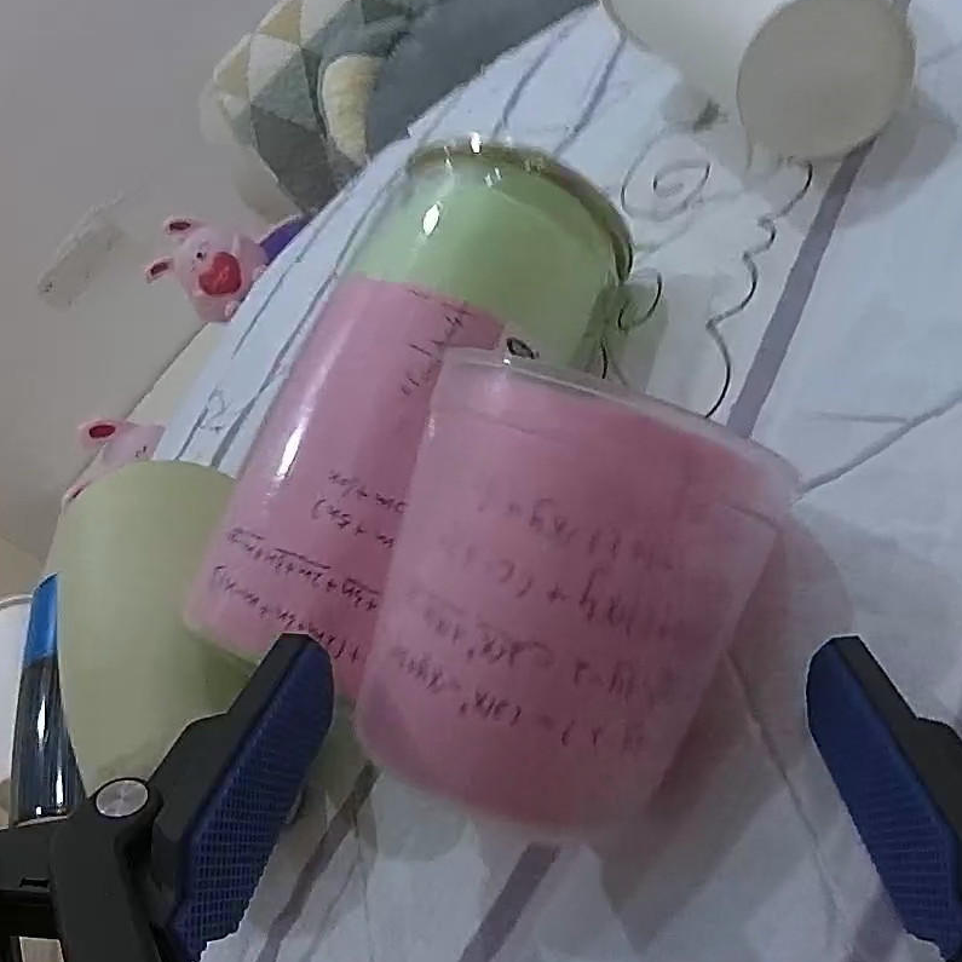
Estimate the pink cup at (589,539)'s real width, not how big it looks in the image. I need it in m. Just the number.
0.052

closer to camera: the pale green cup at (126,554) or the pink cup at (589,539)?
pink cup

